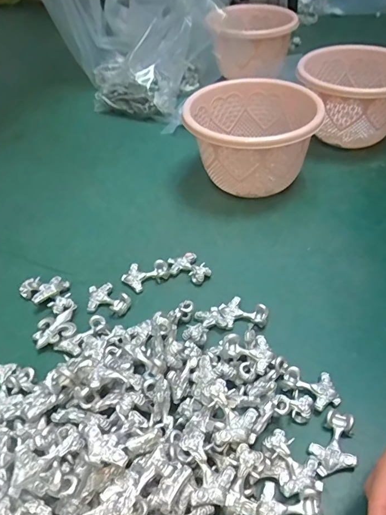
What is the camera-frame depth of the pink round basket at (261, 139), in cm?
45.7
